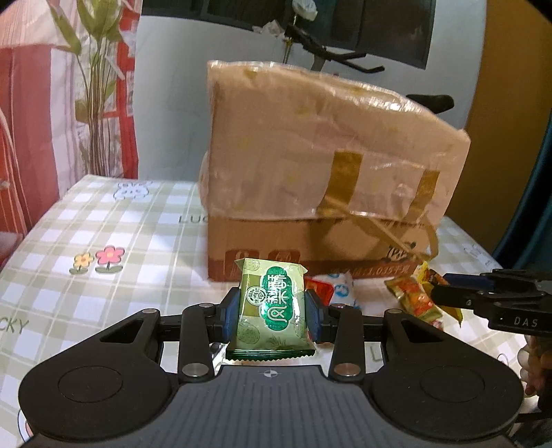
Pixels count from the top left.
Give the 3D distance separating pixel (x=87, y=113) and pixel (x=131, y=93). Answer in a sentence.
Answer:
Going straight from pixel (x=87, y=113) to pixel (x=131, y=93) covers 0.234 m.
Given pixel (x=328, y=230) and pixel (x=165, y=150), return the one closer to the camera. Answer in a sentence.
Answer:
When pixel (x=328, y=230) and pixel (x=165, y=150) are compared by distance to the camera, the closer is pixel (x=328, y=230).
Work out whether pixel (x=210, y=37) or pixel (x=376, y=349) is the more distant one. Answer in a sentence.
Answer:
Out of pixel (x=210, y=37) and pixel (x=376, y=349), the one further from the camera is pixel (x=210, y=37).
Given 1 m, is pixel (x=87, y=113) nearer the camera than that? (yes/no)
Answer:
yes
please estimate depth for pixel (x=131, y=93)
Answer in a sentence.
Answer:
Seen from the camera, pixel (x=131, y=93) lies at a depth of 0.627 m.
